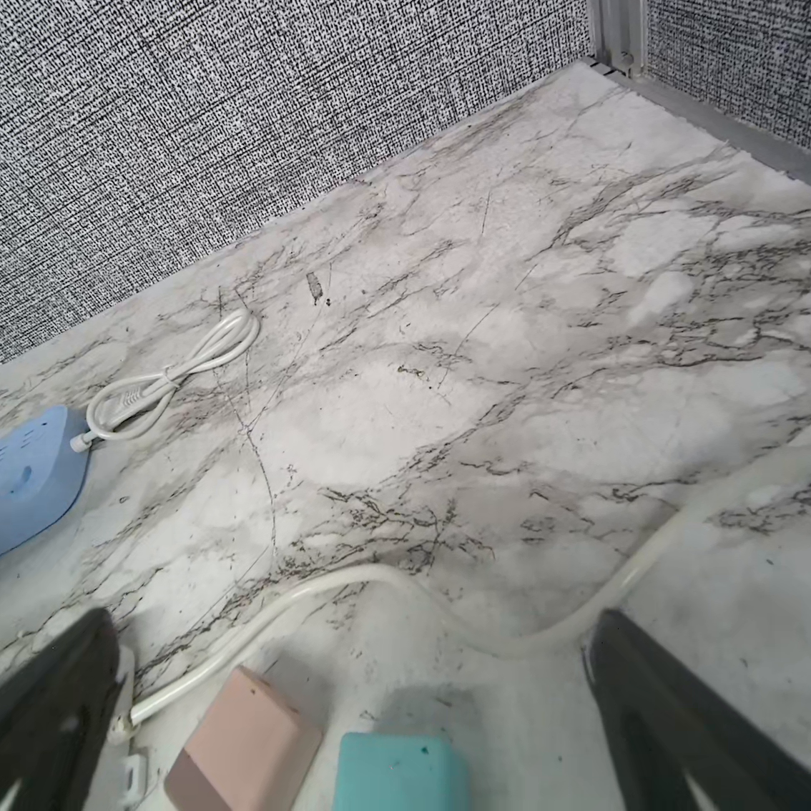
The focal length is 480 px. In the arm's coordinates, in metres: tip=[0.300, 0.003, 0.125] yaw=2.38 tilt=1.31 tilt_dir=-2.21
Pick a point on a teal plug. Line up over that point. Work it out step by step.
Teal plug: at (399, 773)
Where the gripper would land: (499, 763)
Error right in the picture ≈ -0.028 m
Error up in the picture ≈ -0.005 m
Picture right, in the arm's axes = (cos(yaw), sin(yaw)) = (cos(2.38), sin(2.38)) = (-0.724, 0.690)
Picture up, in the arm's axes = (-sin(yaw), cos(yaw)) = (-0.690, -0.724)
Move = error right × picture right + error up × picture up = -0.028 × (-0.724, 0.690) + (-0.005) × (-0.690, -0.724) = (0.024, -0.016) m
Goal = tip + move = (0.300, 0.003) + (0.024, -0.016) = (0.324, -0.013) m
Length of the move = √(0.024² + (-0.016)²) = 0.029 m
Lined up to begin with (within 0.02 m)? 0.029 ≥ 0.02, so no
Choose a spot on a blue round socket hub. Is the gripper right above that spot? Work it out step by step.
Blue round socket hub: at (22, 487)
Where the gripper would land: (499, 763)
Error right in the picture ≈ -0.309 m
Error up in the picture ≈ 0.163 m
Picture right, in the arm's axes = (cos(yaw), sin(yaw)) = (cos(2.38), sin(2.38)) = (-0.724, 0.690)
Picture up, in the arm's axes = (-sin(yaw), cos(yaw)) = (-0.690, -0.724)
Move = error right × picture right + error up × picture up = -0.309 × (-0.724, 0.690) + 0.163 × (-0.690, -0.724) = (0.111, -0.331) m
Goal = tip + move = (0.300, 0.003) + (0.111, -0.331) = (0.411, -0.328) m
Length of the move = √(0.111² + (-0.331)²) = 0.349 m
Lined up (within 0.02 m)? 0.349 ≥ 0.02, so no
